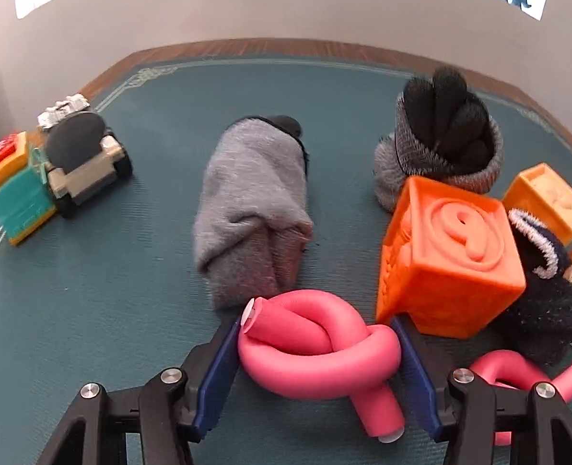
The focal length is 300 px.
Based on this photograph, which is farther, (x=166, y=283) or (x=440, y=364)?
(x=166, y=283)

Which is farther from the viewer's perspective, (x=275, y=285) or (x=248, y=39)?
(x=248, y=39)

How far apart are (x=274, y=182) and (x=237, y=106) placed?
0.192m

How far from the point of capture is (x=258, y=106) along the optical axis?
282mm

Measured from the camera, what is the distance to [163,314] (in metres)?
0.135

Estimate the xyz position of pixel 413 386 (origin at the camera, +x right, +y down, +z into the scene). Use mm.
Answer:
(40, 50, 79)

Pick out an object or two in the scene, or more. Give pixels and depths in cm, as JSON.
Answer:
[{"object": "grey rolled sock", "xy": [250, 210], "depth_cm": 11.4}, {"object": "toy car", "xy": [83, 157], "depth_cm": 16.0}, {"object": "knotted pink foam roller", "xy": [321, 346], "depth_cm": 10.1}]

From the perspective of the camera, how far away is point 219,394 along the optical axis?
8.2 centimetres

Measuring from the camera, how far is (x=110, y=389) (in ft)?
0.349

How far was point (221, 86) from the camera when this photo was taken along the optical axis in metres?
0.323

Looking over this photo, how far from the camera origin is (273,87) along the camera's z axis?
12.57 inches

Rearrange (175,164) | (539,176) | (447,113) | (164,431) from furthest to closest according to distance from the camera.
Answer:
(175,164) → (539,176) → (447,113) → (164,431)

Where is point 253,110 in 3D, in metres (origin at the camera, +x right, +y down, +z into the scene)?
(-0.034, -0.121, 0.275)

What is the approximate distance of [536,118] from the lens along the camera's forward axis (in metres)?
0.371

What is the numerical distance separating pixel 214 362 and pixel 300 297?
0.043m

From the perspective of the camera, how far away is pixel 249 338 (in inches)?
3.96

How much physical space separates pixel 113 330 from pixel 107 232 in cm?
7.1

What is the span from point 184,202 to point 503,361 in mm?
200
